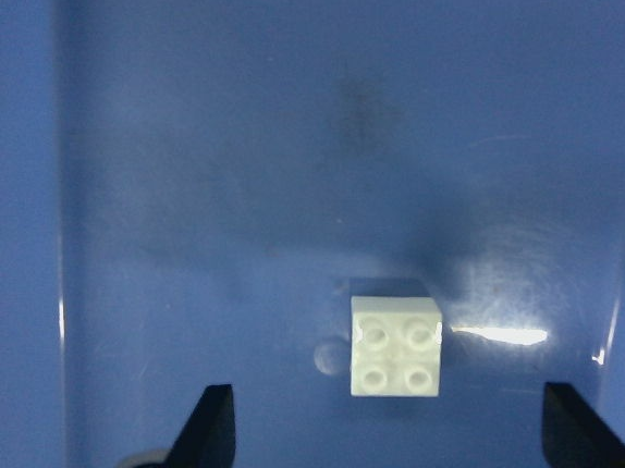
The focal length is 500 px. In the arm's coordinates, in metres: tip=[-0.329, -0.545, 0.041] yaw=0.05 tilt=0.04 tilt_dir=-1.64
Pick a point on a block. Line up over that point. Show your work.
Block: at (397, 331)
Where the gripper would land: (385, 352)
Offset right in the image ≈ 0.004 m
Offset up in the image ≈ 0.008 m
Image right, in the arm's axes = (cos(yaw), sin(yaw)) = (cos(0.05), sin(0.05)) = (0.999, 0.050)
Image up, in the arm's axes = (-sin(yaw), cos(yaw)) = (-0.050, 0.999)
Move = offset right · image right + offset up · image up = 0.004 · (0.999, 0.050) + 0.008 · (-0.050, 0.999) = (0.004, 0.008) m
Goal = tip + move = (-0.329, -0.545) + (0.004, 0.008) = (-0.325, -0.537) m
Length of the move = √(0.004² + 0.008²) = 0.009 m
Lined up already (within 0.02 m)? 0.009 < 0.02, so yes
